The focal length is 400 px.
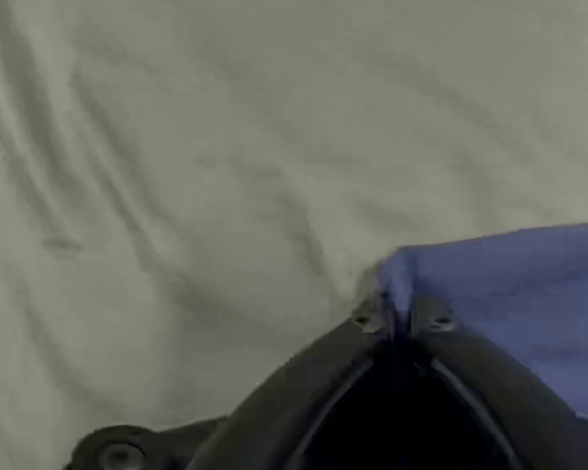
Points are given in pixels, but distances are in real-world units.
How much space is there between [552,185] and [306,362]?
0.343 feet

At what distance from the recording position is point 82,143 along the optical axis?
17.2cm

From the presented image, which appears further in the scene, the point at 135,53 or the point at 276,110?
the point at 135,53

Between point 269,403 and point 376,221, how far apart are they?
0.250 ft

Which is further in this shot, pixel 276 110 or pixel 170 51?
pixel 170 51

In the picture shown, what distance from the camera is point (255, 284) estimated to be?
5.40 inches

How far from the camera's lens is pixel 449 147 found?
0.440ft

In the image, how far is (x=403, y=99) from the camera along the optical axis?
0.471 feet

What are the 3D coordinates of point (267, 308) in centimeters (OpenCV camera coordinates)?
(-0.9, 2.4, 13.4)

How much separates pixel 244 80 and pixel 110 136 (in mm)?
67

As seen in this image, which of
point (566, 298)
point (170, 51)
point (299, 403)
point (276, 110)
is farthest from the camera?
point (170, 51)

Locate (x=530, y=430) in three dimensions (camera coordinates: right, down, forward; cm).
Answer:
(3.7, 3.7, 5.8)

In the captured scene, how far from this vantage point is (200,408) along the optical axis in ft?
0.43

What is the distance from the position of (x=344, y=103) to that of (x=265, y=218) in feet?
0.18

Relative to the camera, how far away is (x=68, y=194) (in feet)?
0.54

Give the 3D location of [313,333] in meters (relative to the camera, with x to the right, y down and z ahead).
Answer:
(0.005, 0.032, 0.129)

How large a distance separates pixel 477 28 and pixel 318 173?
99 mm

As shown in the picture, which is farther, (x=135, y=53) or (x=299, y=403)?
(x=135, y=53)

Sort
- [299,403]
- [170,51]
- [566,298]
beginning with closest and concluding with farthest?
1. [299,403]
2. [566,298]
3. [170,51]

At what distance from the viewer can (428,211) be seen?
0.428 feet

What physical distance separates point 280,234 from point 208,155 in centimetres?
4.4

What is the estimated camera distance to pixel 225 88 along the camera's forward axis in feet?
0.54

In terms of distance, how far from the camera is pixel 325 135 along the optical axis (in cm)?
14.7
